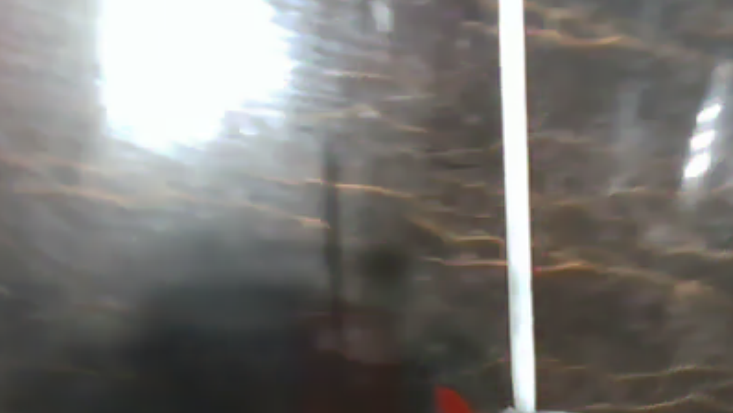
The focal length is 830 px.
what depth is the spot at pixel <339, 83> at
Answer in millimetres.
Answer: The camera is 494 mm from the spot at pixel <339, 83>.
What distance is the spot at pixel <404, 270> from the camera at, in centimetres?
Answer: It's 50.4 cm away.
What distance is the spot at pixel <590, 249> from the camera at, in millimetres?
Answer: It's about 508 mm away.
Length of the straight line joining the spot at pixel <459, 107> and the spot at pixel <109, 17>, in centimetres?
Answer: Approximately 20.7 cm.
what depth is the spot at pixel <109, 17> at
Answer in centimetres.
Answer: 48.4 cm, roughly.
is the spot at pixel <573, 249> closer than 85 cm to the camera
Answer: yes
